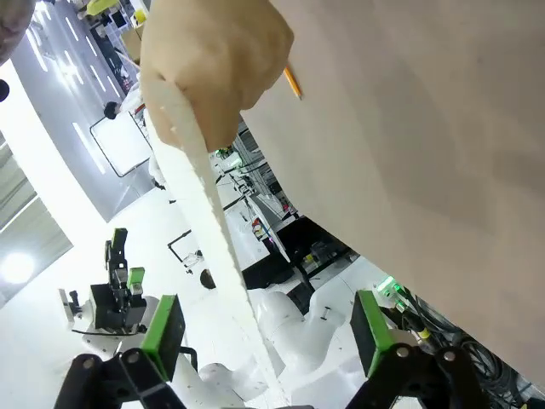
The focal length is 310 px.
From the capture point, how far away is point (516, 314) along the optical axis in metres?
0.207

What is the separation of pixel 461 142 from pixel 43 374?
17.137ft

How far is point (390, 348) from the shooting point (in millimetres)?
94

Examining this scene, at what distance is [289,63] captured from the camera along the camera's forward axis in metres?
0.345

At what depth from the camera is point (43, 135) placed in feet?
10.773

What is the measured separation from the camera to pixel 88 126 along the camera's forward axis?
430.3cm

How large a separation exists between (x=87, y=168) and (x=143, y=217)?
126.3 cm

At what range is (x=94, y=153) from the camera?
4.260 meters

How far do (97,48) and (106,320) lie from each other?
6112 millimetres

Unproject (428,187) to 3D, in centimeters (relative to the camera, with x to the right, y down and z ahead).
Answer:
(13.9, -2.3, 25.1)

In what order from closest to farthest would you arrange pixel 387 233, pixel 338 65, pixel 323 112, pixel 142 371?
1. pixel 142 371
2. pixel 338 65
3. pixel 323 112
4. pixel 387 233

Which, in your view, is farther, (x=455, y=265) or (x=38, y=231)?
(x=38, y=231)

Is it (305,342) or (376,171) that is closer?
(376,171)

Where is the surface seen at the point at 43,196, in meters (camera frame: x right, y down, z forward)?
(-3.244, -0.237, 3.504)

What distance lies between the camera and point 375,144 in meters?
0.293

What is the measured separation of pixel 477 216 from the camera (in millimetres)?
208

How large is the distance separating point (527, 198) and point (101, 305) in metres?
0.547

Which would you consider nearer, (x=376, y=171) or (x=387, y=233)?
(x=376, y=171)

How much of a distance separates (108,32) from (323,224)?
6.005 m

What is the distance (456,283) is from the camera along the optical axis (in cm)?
28.7

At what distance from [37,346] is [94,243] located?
187.9cm

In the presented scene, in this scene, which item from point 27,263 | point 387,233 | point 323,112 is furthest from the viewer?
point 27,263

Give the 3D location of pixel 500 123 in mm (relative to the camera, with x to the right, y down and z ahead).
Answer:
(134, -53, 141)
